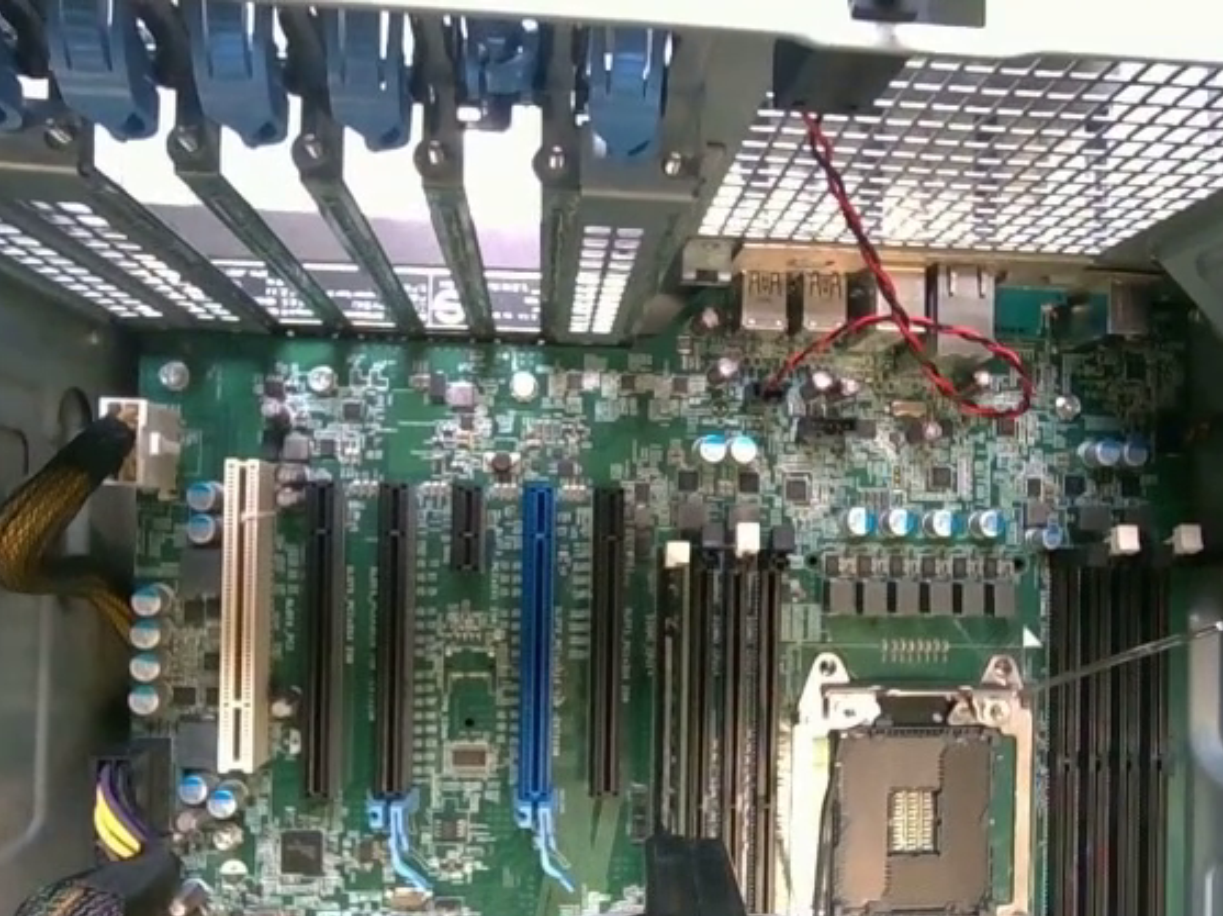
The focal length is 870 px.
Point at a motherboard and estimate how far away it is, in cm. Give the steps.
Location: (499, 613)
Edges: (130, 697), (1052, 640)
Apparent span = sqrt((1052 - 130)**2 + (697 - 640)**2) = 924 px
True span ~ 27.4 cm
Depth = focal length * true span / apparent span = 870 * 27.4 / 924 = 25.8 cm
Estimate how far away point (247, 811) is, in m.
0.249
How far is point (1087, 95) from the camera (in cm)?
15.3
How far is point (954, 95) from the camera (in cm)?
15.4
